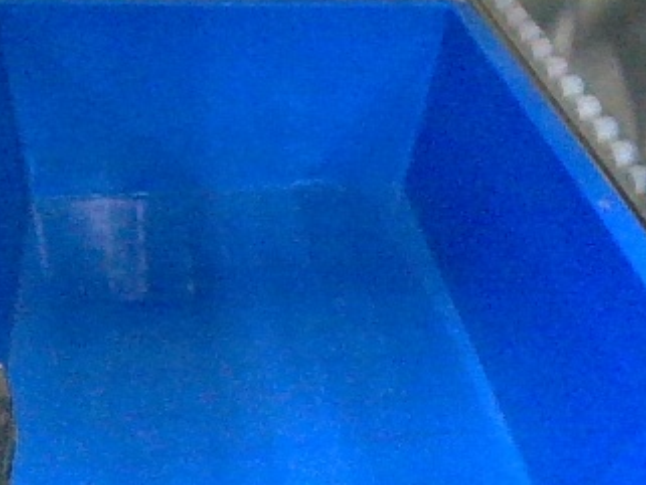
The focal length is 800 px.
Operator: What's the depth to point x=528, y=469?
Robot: Point x=528, y=469 sits about 0.476 m away.
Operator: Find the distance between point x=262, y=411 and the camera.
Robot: The camera is 0.507 m from point x=262, y=411.
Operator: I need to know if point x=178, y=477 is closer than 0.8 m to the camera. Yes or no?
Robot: Yes.
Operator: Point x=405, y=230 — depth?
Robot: Looks like 0.654 m.
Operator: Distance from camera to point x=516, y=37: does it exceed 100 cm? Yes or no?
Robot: No.
